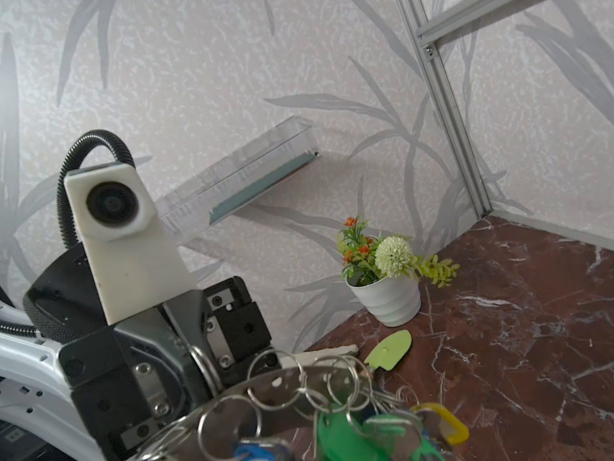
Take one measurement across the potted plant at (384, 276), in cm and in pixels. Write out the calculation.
True size ≈ 15.0 cm
Edges: (368, 309), (405, 237)
Size in the image = √((405 - 368)² + (309 - 237)²) = 81 px
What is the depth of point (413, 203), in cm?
83.9
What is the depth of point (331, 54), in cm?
68.8
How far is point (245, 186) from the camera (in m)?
0.645
